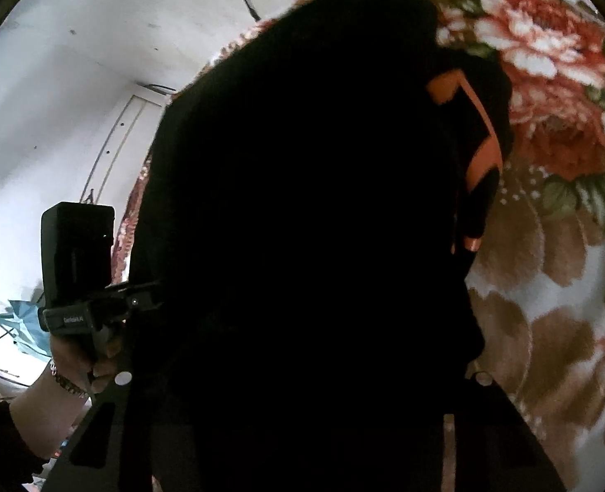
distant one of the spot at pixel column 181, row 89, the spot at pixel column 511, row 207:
The spot at pixel column 181, row 89
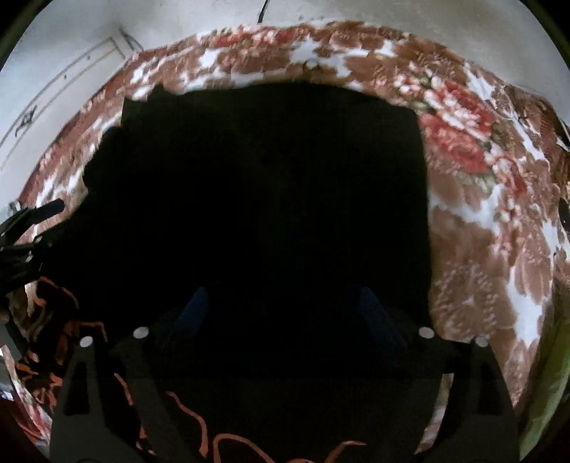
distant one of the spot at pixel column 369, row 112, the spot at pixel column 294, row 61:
The spot at pixel column 294, row 61
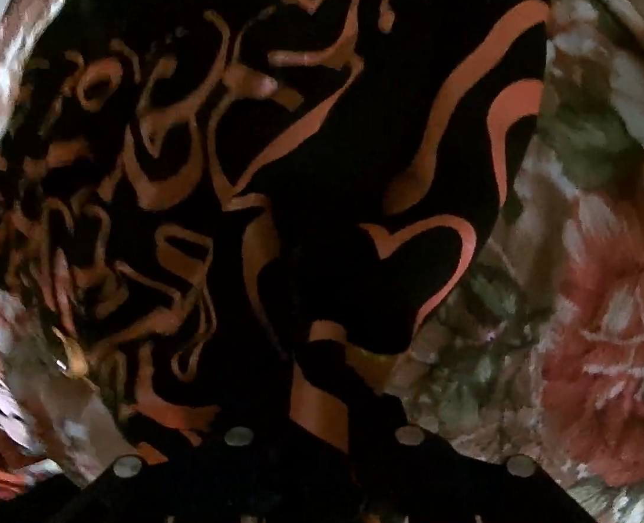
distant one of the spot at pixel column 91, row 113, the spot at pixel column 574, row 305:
The spot at pixel column 91, row 113
